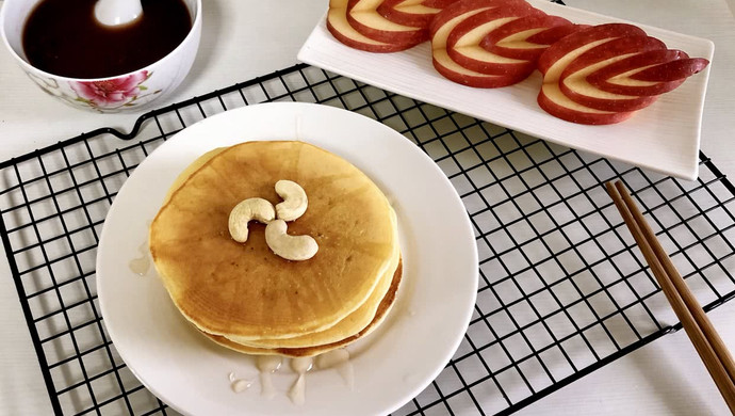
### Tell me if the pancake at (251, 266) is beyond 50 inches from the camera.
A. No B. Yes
A. No

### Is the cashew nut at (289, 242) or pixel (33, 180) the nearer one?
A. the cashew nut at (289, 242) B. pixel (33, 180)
A. the cashew nut at (289, 242)

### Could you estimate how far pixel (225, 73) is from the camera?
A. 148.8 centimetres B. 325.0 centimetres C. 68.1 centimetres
C. 68.1 centimetres

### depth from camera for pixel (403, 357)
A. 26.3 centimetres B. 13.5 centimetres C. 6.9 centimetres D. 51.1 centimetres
D. 51.1 centimetres

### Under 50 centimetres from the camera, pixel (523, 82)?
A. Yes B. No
B. No

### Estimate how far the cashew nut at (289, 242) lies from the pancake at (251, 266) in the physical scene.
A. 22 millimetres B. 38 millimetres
A. 22 millimetres

